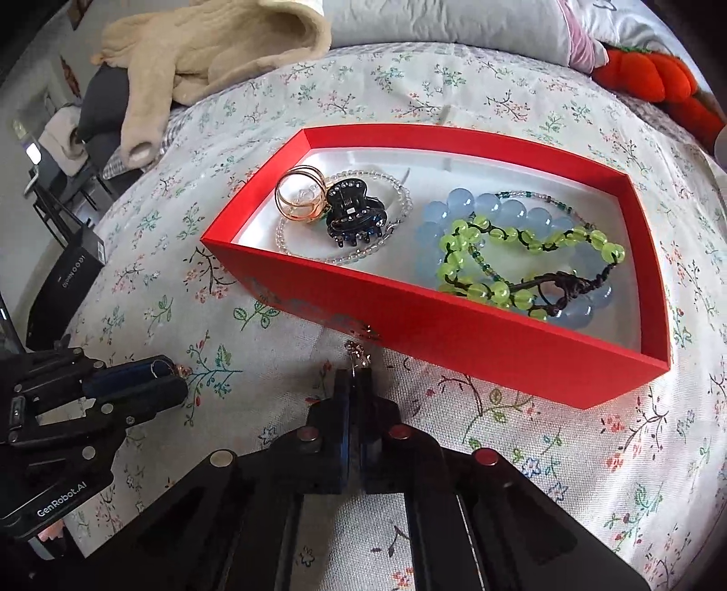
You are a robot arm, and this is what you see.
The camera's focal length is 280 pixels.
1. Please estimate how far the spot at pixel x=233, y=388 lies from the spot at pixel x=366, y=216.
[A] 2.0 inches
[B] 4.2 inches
B
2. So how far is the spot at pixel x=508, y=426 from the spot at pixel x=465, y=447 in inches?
0.8 inches.
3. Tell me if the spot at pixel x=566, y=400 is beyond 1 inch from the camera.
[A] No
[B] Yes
B
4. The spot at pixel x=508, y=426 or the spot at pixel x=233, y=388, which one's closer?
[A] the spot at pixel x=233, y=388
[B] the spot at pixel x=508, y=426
B
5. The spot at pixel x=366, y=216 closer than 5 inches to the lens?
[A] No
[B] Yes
B
